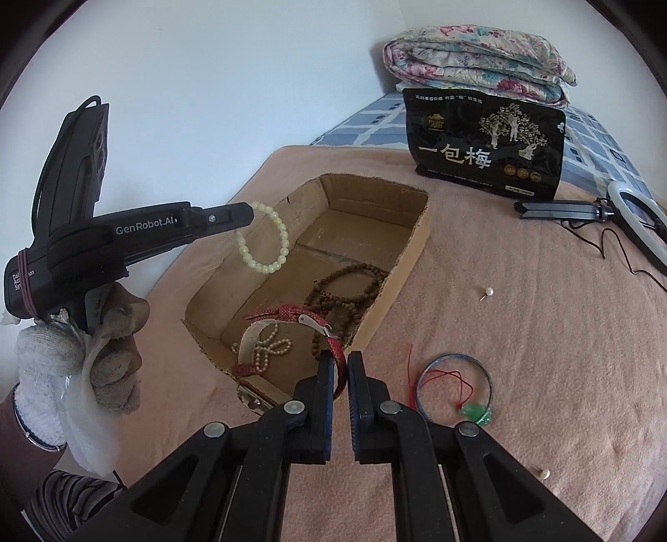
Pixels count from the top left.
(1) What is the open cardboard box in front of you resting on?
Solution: The box is resting on a surface covered with a pinkish-tan cloth.
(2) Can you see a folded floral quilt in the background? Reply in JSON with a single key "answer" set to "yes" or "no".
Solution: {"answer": "yes"}
(3) I'd like the distance from the camera to the open cardboard box @ 410,250. In centimetres, please. Round it.
Solution: 23
(4) Camera-to-spot at 277,313 range (centimetres)? Round it.
Solution: 13
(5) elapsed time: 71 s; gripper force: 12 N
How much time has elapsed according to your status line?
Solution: The elapsed time is 71 s.
(6) Distance from camera to the spot at 321,123 minus distance to the spot at 452,412: what is it (centimetres)? Round it.
Solution: 46
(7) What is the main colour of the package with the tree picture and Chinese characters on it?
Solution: The package is mainly black.
